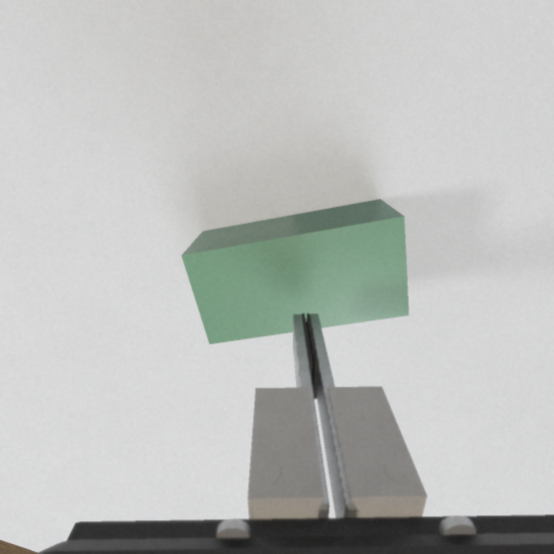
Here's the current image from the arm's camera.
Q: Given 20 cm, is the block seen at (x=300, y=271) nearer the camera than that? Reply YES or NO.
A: YES
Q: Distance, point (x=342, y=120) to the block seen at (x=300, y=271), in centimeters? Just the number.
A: 6.7
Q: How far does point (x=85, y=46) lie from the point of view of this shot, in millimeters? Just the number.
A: 135
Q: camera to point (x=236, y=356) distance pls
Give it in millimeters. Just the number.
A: 190
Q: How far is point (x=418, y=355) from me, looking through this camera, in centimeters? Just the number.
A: 18.6
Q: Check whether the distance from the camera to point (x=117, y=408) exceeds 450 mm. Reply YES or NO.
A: NO
